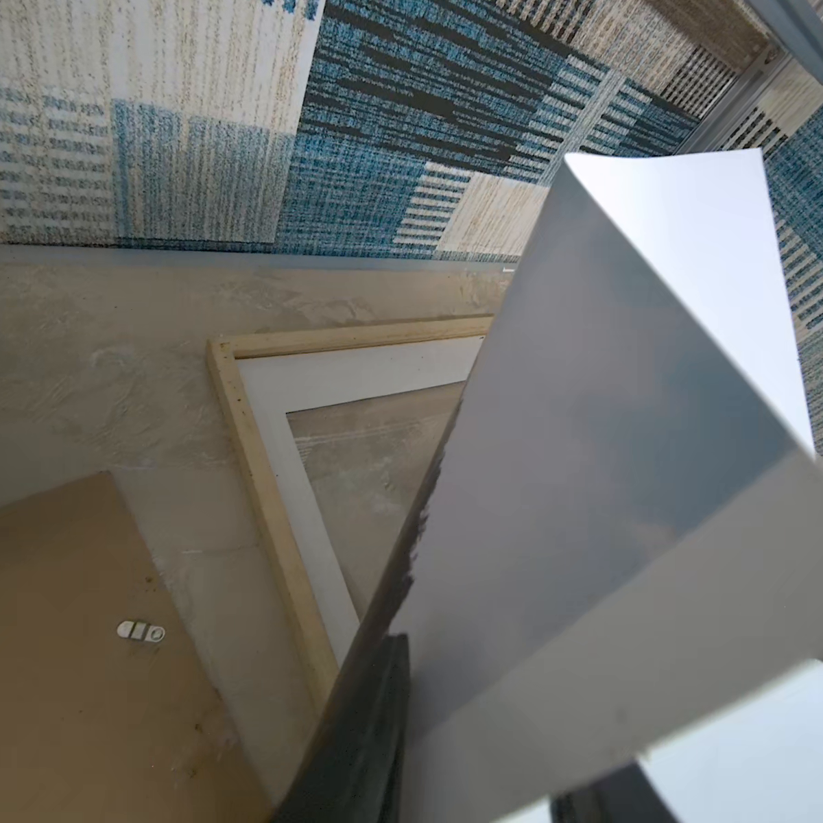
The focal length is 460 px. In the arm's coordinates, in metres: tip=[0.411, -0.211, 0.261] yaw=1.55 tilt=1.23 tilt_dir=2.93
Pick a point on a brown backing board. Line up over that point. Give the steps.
Brown backing board: at (13, 715)
Going straight down, the gripper lands at: (261, 768)
Offset right in the image ≈ -0.118 m
Offset up in the image ≈ 0.016 m
Image right, in the arm's axes = (cos(yaw), sin(yaw)) = (cos(1.55), sin(1.55)) = (0.021, 1.000)
Image up, in the arm's axes = (-sin(yaw), cos(yaw)) = (-1.000, 0.021)
Move = offset right × image right + offset up × image up = -0.118 × (0.021, 1.000) + 0.016 × (-1.000, 0.021) = (-0.018, -0.118) m
New position = tip + move = (0.411, -0.211) + (-0.018, -0.118) = (0.393, -0.329) m
Distance to move = √((-0.018)² + (-0.118)²) = 0.119 m
Lined up before the move (within 0.02 m)? 0.119 ≥ 0.02, so no
